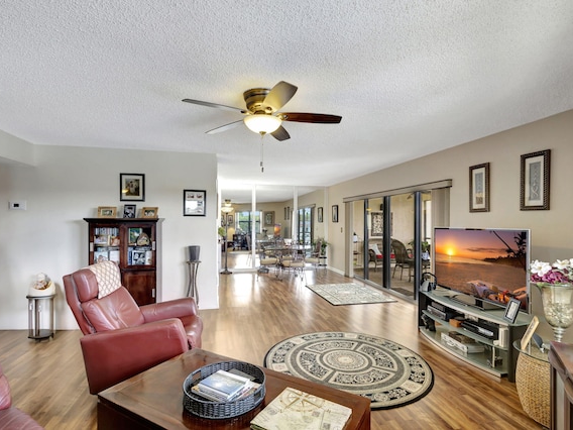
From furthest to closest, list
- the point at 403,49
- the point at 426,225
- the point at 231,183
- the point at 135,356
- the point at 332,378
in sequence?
the point at 231,183 > the point at 426,225 > the point at 332,378 > the point at 135,356 > the point at 403,49

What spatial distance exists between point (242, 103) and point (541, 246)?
311 cm

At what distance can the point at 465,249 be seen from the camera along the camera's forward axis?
3.30 metres

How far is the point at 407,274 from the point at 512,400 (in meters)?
3.32

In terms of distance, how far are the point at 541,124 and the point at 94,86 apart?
396cm

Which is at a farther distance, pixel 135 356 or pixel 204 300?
pixel 204 300

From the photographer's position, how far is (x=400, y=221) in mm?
5536

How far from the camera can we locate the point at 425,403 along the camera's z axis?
2334 millimetres

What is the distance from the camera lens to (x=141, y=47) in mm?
1784

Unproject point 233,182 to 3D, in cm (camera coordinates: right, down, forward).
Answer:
(-139, -86, 806)

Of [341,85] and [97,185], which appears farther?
[97,185]

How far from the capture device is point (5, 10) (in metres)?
1.48

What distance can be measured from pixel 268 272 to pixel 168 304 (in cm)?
515

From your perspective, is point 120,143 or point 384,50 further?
point 120,143

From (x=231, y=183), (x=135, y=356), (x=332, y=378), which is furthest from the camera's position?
(x=231, y=183)

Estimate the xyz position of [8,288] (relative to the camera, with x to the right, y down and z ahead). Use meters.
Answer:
(-3.56, 0.94, 3.98)

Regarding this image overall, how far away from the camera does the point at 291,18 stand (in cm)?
152

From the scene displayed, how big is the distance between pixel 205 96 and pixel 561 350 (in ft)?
9.55

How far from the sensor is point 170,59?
1.90 metres

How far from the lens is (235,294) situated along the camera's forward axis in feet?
18.9

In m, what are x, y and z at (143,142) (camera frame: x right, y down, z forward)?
(-1.83, -0.93, 3.96)

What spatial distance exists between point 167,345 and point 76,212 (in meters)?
2.95

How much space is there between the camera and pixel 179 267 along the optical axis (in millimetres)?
4547
